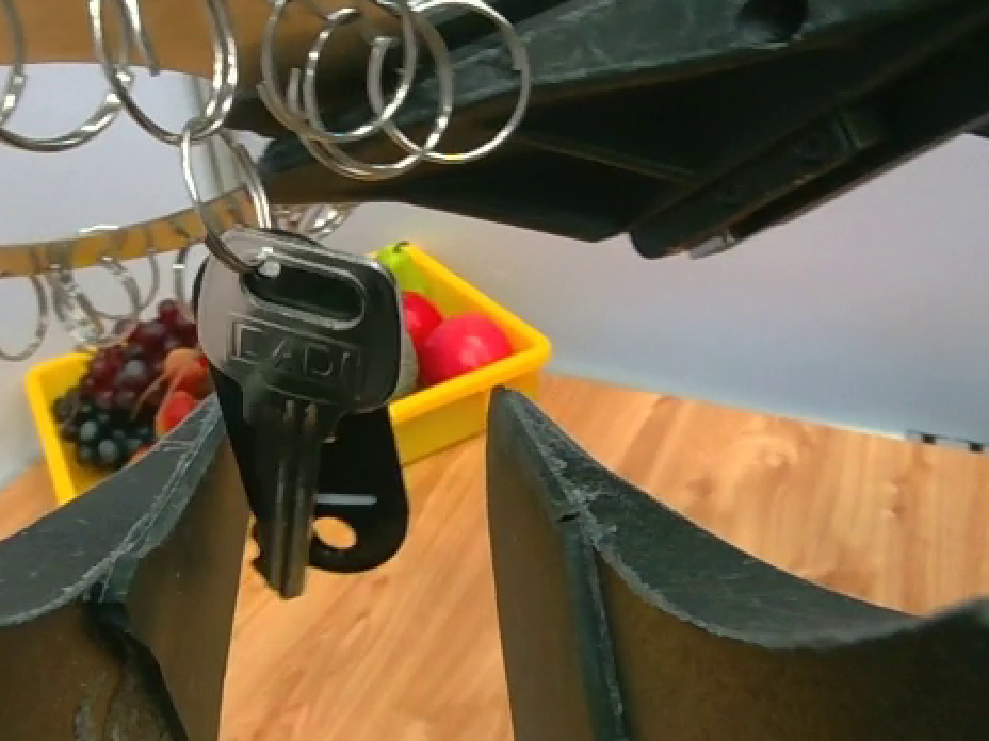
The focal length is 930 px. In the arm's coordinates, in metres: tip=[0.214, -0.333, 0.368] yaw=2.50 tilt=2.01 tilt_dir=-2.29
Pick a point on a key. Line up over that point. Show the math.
Key: at (301, 320)
Going straight down, the gripper lands at: (368, 405)
Error right in the image ≈ -0.003 m
Error up in the image ≈ -0.027 m (measured in the arm's xy plane; from this camera angle, the point appears above the landing spot)
Image right, in the arm's axes = (cos(yaw), sin(yaw)) = (cos(2.50), sin(2.50)) = (-0.801, 0.598)
Image up, in the arm's axes = (-sin(yaw), cos(yaw)) = (-0.598, -0.801)
Move = error right × image right + error up × image up = -0.003 × (-0.801, 0.598) + (-0.027) × (-0.598, -0.801) = (0.019, 0.020) m
Target = tip + move = (0.214, -0.333) + (0.019, 0.020) = (0.233, -0.313) m
Length of the move = √(0.019² + 0.020²) = 0.028 m
Lined up already (within 0.02 m)? 0.028 ≥ 0.02, so no
